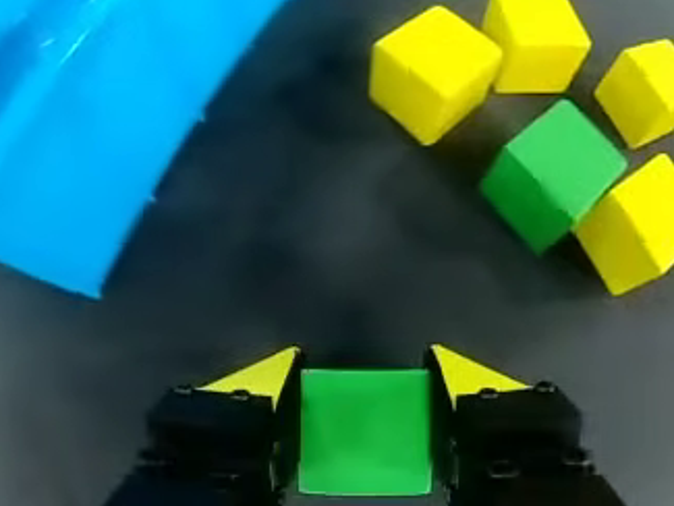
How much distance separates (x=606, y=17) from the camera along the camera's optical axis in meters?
0.16

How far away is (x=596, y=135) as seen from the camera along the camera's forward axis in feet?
0.36

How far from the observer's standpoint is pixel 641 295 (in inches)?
4.83

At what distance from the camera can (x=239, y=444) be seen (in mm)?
73

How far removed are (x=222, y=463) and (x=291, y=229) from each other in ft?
0.26

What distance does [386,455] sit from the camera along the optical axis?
91 mm

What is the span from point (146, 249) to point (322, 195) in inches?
2.39

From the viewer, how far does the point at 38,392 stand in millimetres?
121

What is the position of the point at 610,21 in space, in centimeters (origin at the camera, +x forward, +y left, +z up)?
(15.8, -13.0, 10.8)

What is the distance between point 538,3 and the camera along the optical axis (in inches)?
4.87

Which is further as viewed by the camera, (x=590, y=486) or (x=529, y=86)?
(x=529, y=86)

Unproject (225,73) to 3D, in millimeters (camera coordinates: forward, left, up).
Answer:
(148, 42, 65)

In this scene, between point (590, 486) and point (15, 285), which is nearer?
point (590, 486)

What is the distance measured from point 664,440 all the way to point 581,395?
0.04 m

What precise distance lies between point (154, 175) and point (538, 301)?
129 millimetres

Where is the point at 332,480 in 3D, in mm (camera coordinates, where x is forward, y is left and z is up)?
(93, 2, -53)

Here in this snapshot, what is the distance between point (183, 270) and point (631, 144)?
16.7cm

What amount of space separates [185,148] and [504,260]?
0.11 m

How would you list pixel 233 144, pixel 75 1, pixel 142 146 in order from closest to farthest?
pixel 142 146, pixel 233 144, pixel 75 1

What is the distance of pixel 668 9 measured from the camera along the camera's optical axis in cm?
16.2

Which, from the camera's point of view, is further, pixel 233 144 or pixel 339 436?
pixel 233 144

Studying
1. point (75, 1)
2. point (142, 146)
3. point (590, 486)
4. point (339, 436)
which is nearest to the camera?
point (590, 486)

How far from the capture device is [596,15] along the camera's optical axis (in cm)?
15.9
